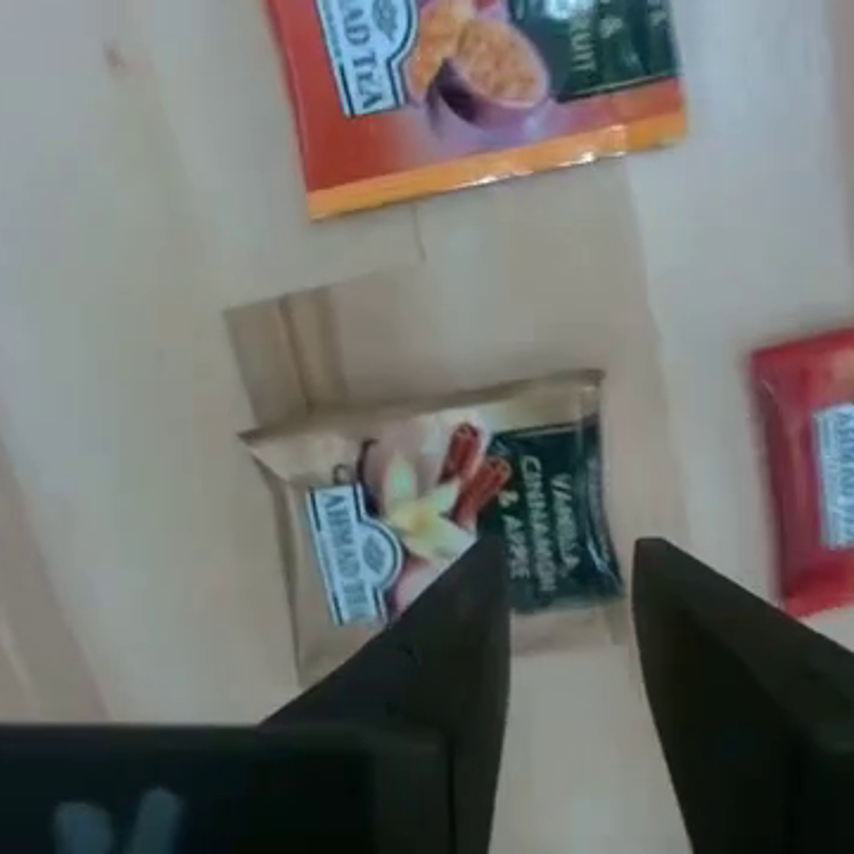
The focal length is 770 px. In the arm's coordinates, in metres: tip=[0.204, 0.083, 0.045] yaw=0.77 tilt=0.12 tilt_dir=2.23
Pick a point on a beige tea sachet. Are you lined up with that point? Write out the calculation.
Beige tea sachet: pixel (437, 523)
Going straight down, the gripper lands at: (545, 455)
Offset right in the image ≈ -0.023 m
Offset up in the image ≈ -0.015 m
Image right, in the arm's axes = (cos(yaw), sin(yaw)) = (cos(0.77), sin(0.77)) = (0.718, 0.696)
Image up, in the arm's axes = (-sin(yaw), cos(yaw)) = (-0.696, 0.718)
Move = offset right × image right + offset up × image up = -0.023 × (0.718, 0.696) + (-0.015) × (-0.696, 0.718) = (-0.006, -0.027) m
Target = tip + move = (0.204, 0.083) + (-0.006, -0.027) = (0.198, 0.056) m
Distance to move = √((-0.006)² + (-0.027)²) = 0.028 m
Lined up (within 0.02 m)? 0.028 ≥ 0.02, so no
